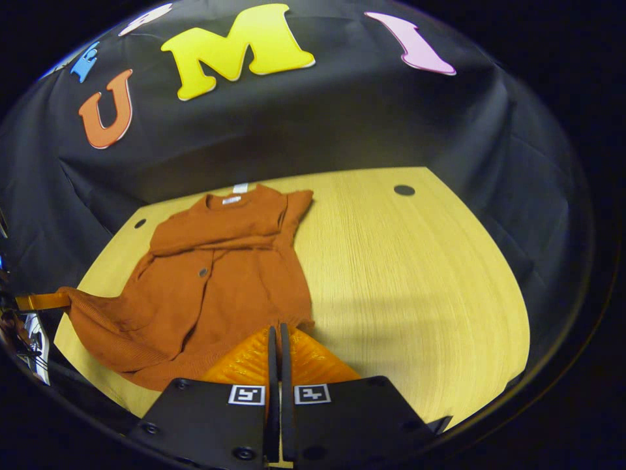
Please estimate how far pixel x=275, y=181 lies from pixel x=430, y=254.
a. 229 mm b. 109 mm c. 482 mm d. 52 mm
c
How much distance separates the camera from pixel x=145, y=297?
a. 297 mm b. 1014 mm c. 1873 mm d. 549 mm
a
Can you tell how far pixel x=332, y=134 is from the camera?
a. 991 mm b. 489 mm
b
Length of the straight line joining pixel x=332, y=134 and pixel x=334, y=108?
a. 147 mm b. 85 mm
b
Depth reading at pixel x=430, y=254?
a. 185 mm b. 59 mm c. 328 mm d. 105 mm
c
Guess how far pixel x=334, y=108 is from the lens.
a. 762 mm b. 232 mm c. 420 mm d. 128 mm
c
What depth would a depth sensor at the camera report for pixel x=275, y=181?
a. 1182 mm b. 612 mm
b
